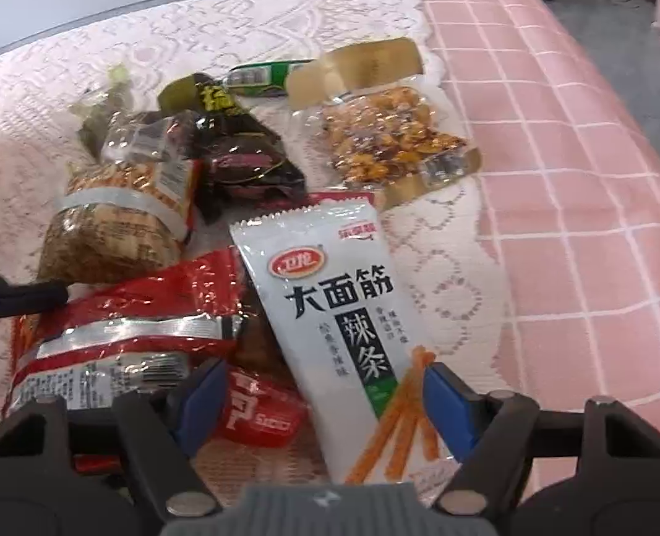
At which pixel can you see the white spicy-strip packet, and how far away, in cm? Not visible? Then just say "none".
(336,314), 17.0 cm
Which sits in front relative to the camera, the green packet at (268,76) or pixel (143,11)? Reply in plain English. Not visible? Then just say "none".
The green packet at (268,76) and pixel (143,11) differ in depth, and the closer of them is the green packet at (268,76).
